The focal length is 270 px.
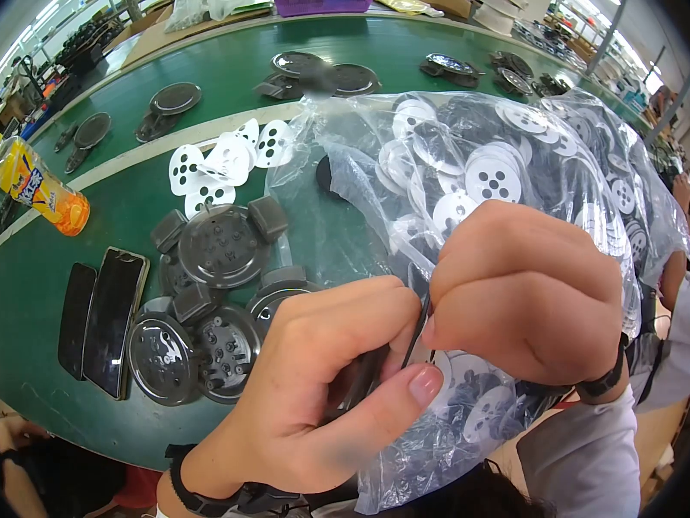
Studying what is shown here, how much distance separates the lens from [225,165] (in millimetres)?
271

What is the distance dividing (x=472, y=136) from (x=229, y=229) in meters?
0.28

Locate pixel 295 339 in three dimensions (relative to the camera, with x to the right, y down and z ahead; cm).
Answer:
(-1.6, 2.6, 8.2)

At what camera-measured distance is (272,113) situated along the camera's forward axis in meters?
0.31

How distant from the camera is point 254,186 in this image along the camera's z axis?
27.2 cm

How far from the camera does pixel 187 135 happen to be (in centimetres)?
29.3

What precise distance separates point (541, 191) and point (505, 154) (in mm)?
58

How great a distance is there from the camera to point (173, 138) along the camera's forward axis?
0.29 metres

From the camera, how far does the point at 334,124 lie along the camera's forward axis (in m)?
0.26

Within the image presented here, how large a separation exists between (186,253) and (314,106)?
20.2cm

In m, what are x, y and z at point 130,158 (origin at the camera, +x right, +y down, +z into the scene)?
(-0.317, -0.149, 0.278)

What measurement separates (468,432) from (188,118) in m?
0.55

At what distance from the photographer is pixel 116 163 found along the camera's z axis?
0.28 m

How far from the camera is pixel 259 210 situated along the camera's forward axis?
0.24 m

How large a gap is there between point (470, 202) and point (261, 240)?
204 mm

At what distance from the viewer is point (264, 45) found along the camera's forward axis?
57.2 cm

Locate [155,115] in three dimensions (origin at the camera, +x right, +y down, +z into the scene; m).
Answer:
(-0.296, -0.227, 0.294)
